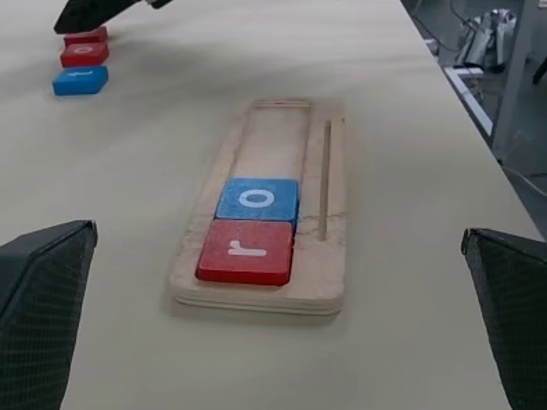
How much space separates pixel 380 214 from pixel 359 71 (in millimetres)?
163

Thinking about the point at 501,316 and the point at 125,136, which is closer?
the point at 501,316

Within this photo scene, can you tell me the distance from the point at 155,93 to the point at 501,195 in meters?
0.21

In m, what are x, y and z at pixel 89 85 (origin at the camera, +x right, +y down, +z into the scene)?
(-0.118, -0.077, 0.342)

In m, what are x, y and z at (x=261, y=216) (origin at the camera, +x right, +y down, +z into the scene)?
(-0.005, 0.005, 0.205)

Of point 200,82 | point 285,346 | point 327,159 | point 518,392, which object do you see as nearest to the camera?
point 518,392

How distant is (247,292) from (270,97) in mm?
181

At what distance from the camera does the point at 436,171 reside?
259 millimetres

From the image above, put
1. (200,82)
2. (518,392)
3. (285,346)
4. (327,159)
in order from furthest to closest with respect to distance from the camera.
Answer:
(200,82), (327,159), (285,346), (518,392)

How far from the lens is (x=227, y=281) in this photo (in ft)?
0.59

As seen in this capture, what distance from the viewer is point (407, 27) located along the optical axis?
448 millimetres

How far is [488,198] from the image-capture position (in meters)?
0.24

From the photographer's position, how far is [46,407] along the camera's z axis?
74 mm

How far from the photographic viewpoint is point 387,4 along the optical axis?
0.51 metres

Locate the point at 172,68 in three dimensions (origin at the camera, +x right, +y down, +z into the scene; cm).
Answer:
(-7.1, -9.5, 37.7)

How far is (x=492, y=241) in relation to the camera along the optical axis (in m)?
0.10

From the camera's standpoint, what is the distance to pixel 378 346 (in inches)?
6.78

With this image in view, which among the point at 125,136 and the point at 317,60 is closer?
the point at 125,136

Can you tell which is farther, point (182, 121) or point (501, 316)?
point (182, 121)

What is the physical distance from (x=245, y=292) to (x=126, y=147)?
14.2cm

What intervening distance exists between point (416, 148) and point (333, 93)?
80mm

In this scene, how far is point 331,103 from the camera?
305 mm

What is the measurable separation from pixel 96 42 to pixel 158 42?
0.05 metres
